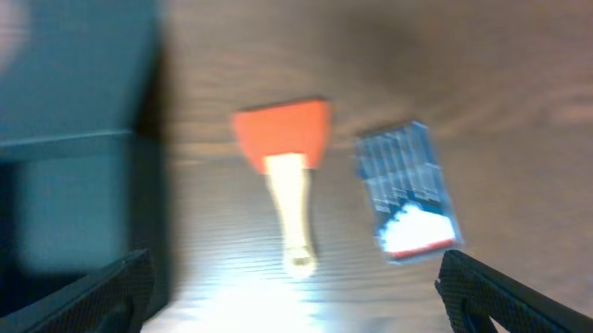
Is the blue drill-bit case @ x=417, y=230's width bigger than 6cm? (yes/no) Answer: Yes.
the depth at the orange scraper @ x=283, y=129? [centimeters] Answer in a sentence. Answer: The range from the camera to the orange scraper @ x=283, y=129 is 31.8cm.
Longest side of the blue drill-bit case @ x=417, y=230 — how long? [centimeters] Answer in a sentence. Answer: The span of the blue drill-bit case @ x=417, y=230 along its longest direction is 13.5cm.
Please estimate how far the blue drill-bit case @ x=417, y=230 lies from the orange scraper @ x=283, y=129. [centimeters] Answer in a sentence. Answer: The 3D distance between the blue drill-bit case @ x=417, y=230 and the orange scraper @ x=283, y=129 comes to 17.2cm.
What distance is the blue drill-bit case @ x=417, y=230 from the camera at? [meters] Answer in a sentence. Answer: Looking through the camera, the blue drill-bit case @ x=417, y=230 is about 0.304m away.
